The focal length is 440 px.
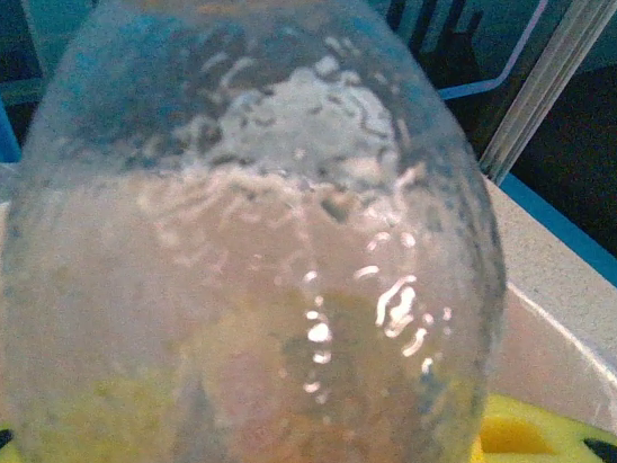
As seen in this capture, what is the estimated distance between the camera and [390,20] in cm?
42.2

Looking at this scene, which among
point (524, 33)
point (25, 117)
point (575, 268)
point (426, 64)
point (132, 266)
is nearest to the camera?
point (132, 266)

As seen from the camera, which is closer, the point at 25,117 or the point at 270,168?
the point at 270,168

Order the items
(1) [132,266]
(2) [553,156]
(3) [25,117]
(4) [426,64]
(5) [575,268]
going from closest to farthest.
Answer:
(1) [132,266] → (3) [25,117] → (4) [426,64] → (5) [575,268] → (2) [553,156]

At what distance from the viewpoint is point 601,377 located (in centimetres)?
13.7

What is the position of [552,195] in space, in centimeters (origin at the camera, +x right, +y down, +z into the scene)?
(37.9, -5.6, 69.2)

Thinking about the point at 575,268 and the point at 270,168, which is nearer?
the point at 270,168

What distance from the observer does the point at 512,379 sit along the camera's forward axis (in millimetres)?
155

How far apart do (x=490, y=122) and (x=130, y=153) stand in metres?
0.700

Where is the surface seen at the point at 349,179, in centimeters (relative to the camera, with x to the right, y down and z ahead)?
(0.5, -0.7, 5.8)

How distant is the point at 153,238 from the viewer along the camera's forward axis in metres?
0.053

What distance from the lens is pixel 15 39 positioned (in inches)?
10.45

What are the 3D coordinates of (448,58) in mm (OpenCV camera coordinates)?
(162, -201, 509)

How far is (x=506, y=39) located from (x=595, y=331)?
1.209 feet

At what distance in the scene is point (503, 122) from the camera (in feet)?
2.244

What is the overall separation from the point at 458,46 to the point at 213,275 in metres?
0.534

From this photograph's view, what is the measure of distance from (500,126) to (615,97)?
5.92 inches

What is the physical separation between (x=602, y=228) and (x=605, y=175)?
0.078 metres

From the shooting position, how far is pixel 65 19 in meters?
0.273

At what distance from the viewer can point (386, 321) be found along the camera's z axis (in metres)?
0.057

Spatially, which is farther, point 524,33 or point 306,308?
point 524,33

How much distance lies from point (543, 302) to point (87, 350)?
594 mm

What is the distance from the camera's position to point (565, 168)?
0.663 metres
